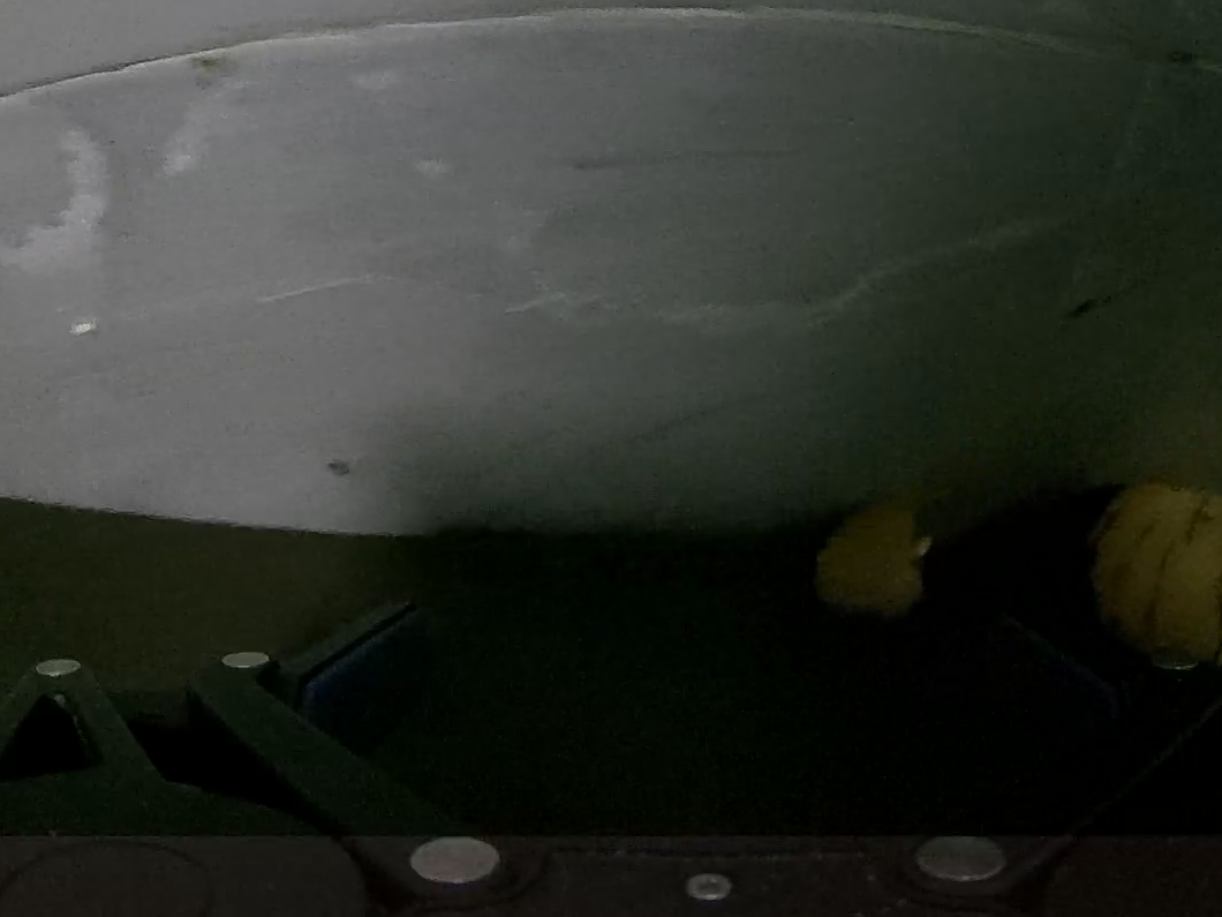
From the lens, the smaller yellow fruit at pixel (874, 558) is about 0.171 metres away.
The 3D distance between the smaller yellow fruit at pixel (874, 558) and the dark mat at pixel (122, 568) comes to 0.183 metres.
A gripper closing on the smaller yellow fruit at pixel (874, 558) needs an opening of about 0.021 metres.
